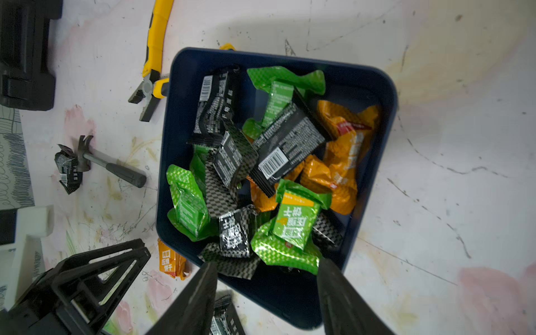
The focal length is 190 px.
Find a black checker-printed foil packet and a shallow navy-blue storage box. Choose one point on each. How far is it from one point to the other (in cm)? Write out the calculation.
Black checker-printed foil packet: at (296, 134), depth ~ 15.9 cm
Shallow navy-blue storage box: at (296, 307), depth ~ 16.1 cm
Offset across the image ~ 13.8 cm
Depth offset = 16.1 - 15.9 = 0.2 cm
Straight-line distance = sqrt(offset across the image**2 + depth offset**2) = sqrt(13.8**2 + 0.2**2) = 13.8 cm
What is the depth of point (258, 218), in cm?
19.2
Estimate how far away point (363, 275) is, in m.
0.181
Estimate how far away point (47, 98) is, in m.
0.363
